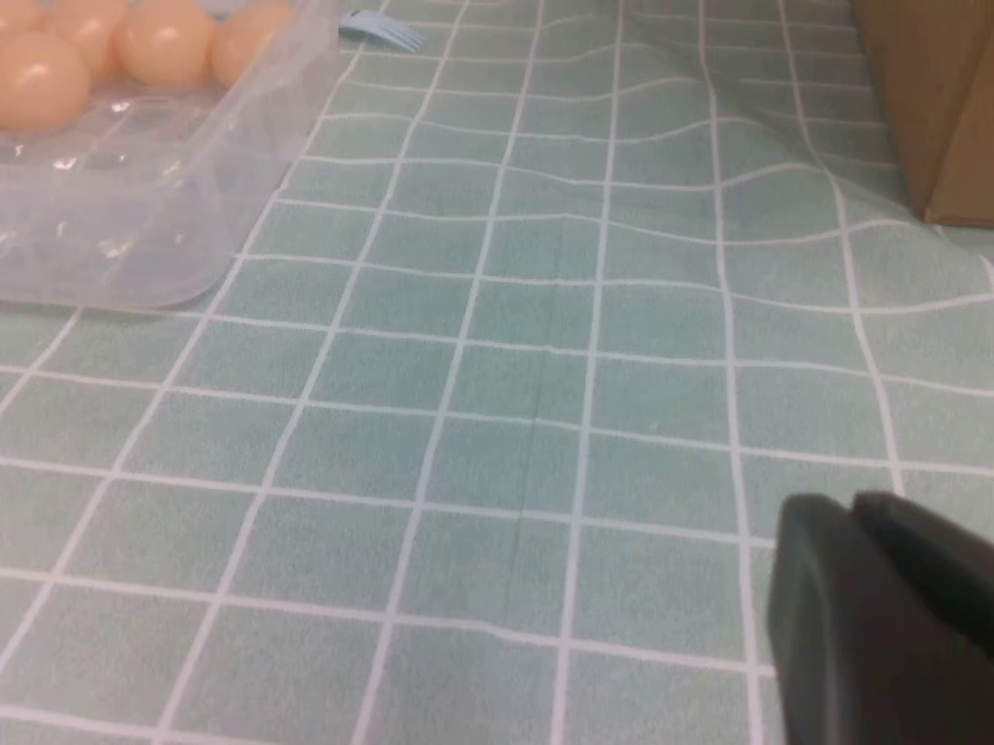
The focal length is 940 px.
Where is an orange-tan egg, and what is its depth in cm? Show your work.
Position in the image: (42, 73)
Edges: (45, 34), (45, 131)
Apparent span = 131 − 34 = 97 px
Actual span ≈ 4.4 cm
Depth = focal length × actual span ÷ apparent span = 940 × 4.4 ÷ 97 = 42.6 cm
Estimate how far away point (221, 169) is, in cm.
34.8
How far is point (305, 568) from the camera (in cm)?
26.1
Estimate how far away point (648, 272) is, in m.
0.358
